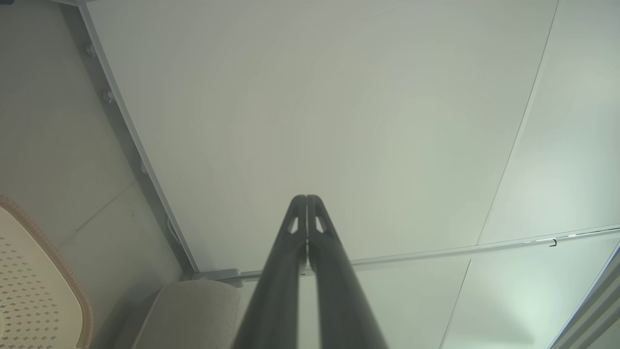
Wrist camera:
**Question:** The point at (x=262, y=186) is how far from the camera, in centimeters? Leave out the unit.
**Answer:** 77.8

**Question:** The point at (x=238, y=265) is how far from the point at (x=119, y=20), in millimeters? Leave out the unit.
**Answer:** 844

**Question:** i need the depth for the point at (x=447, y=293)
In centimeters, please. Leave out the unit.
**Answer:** 110.6

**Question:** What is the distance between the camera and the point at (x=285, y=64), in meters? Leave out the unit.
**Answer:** 0.607

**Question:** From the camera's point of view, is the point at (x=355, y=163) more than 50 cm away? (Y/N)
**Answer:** Y

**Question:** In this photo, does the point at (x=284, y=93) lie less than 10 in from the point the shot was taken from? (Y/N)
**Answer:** N

